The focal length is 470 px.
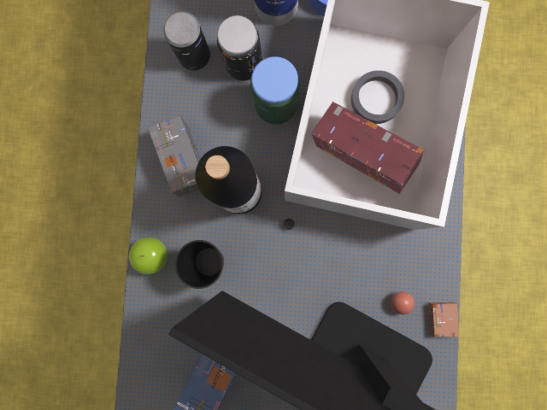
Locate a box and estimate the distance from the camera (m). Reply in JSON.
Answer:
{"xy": [367, 147], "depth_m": 0.827}

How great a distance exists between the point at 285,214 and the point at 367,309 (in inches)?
9.52

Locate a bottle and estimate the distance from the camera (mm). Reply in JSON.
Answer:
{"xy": [228, 179], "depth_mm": 651}

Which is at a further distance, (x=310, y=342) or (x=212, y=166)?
(x=310, y=342)

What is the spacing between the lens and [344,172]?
3.042 feet

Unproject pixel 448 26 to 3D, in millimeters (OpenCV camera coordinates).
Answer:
(319, -326, 858)

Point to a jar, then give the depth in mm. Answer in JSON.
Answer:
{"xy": [275, 90], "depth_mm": 799}

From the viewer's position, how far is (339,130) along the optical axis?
84.5 cm

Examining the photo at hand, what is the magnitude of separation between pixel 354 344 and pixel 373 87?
0.504 metres

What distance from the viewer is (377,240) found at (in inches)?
36.13

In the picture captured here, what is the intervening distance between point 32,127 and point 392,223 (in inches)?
52.93

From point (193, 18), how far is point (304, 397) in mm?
662

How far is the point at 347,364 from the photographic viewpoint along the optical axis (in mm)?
784

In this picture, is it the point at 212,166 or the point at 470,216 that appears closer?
the point at 212,166

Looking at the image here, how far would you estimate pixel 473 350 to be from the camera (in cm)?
154.7

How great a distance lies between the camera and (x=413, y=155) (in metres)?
0.805

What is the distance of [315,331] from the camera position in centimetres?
89.9

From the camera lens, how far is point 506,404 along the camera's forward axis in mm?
1531

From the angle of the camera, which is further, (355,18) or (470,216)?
(470,216)

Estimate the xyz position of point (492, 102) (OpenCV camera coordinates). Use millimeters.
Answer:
(751, -353, 1613)
